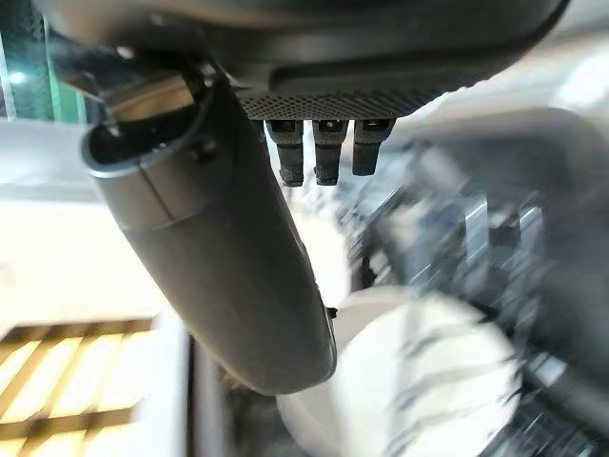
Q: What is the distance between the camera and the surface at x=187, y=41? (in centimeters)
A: About 4.4cm.
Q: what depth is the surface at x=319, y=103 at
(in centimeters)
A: About 6.9cm.
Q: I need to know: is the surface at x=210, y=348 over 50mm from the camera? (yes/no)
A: Yes.
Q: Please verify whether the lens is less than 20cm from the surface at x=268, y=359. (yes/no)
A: Yes.
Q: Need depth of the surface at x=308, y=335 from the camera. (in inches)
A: About 3.6in.
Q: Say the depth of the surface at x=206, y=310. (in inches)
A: About 2.8in.
